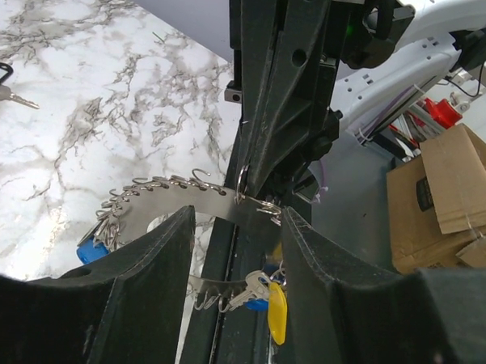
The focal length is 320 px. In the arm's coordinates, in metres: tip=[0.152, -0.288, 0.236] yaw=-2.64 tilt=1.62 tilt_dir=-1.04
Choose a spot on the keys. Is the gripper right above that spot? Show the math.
Keys: pixel (274, 307)
Spot straight below the gripper: (122, 337)
Gap right in the picture ~ 0.062 m
Gap up in the picture ~ -0.011 m (measured parallel to the ground, though from here the point appears above the landing spot)
Picture right, in the arm's axes = (cos(yaw), sin(yaw)) = (cos(-2.64), sin(-2.64)) = (-0.877, -0.481)
Picture up, in the arm's axes = (-sin(yaw), cos(yaw)) = (0.481, -0.877)
Move = gap right * picture right + gap up * picture up = 0.062 * (-0.877, -0.481) + (-0.011) * (0.481, -0.877) = (-0.060, -0.020) m
Goal = tip + move = (0.152, -0.288) + (-0.060, -0.020) = (0.092, -0.308) m
Length of the move = sqrt((-0.060)**2 + (-0.020)**2) = 0.063 m
Lined up (within 0.02 m)? 0.063 >= 0.02, so no
